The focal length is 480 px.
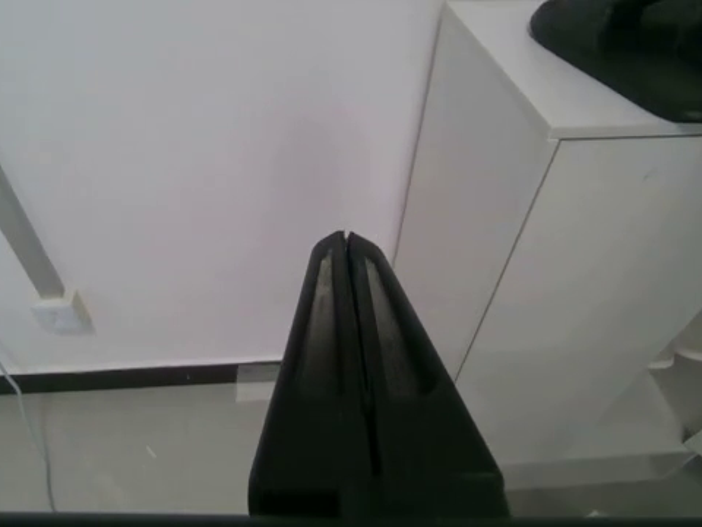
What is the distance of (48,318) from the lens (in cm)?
67.3

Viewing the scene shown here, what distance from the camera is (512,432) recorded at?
67.5 centimetres

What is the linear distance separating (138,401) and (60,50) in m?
0.61

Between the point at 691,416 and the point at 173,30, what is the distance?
0.90m

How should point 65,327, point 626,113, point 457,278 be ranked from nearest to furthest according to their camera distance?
1. point 626,113
2. point 457,278
3. point 65,327

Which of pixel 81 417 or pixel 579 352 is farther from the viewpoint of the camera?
pixel 81 417

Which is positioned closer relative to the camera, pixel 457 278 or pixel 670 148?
pixel 670 148

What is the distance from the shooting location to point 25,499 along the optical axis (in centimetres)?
71.7

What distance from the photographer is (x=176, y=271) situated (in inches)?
26.62

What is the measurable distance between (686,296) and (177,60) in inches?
22.00

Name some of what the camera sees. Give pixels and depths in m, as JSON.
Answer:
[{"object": "cabinet", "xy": [572, 264], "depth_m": 0.409}]

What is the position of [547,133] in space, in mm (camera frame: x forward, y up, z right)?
(309, 81, 122)

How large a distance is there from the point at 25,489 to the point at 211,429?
31.6cm

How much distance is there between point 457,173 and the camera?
0.47 m

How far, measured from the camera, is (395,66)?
1.735ft

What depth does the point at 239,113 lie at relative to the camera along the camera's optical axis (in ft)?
1.75

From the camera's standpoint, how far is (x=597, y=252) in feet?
1.33

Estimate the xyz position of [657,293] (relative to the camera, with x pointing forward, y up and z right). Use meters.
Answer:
(0.466, -0.028, 0.284)
